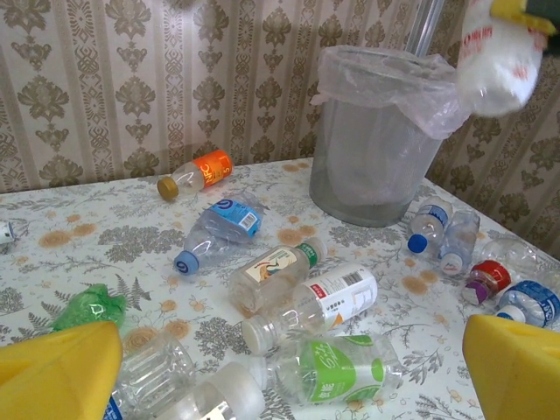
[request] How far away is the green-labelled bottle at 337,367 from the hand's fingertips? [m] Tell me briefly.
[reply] approx 0.283 m
